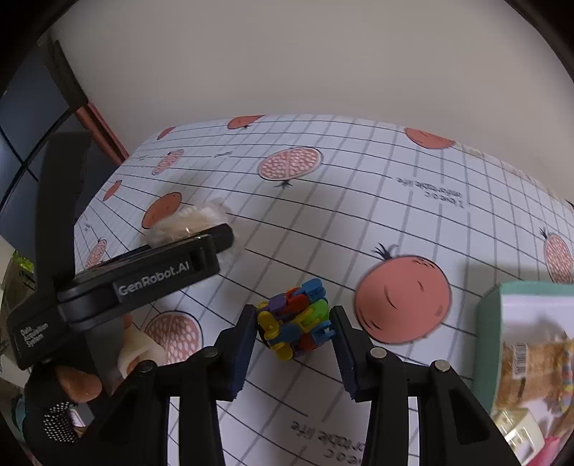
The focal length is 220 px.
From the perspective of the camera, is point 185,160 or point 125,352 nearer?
point 125,352

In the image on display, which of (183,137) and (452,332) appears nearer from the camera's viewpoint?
(452,332)

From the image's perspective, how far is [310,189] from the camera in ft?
0.66

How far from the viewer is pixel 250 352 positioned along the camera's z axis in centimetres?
9.4

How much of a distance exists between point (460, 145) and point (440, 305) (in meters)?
0.21

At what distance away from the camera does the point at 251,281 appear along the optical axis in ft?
0.55

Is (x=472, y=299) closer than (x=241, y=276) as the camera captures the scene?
Yes

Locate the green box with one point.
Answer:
(490, 323)

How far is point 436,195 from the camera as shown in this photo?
0.539 ft

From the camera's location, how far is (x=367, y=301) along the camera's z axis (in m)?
0.14

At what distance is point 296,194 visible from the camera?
203mm

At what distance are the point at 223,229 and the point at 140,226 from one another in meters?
0.19

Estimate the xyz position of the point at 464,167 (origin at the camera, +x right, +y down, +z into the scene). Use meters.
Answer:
(0.188, -0.094, 0.172)

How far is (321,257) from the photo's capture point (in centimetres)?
16.3

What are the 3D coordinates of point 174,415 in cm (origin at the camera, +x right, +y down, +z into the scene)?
(-9.2, 12.9, 12.1)

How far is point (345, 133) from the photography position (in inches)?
9.41

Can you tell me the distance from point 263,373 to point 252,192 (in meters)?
0.17

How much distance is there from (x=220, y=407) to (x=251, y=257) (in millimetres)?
120
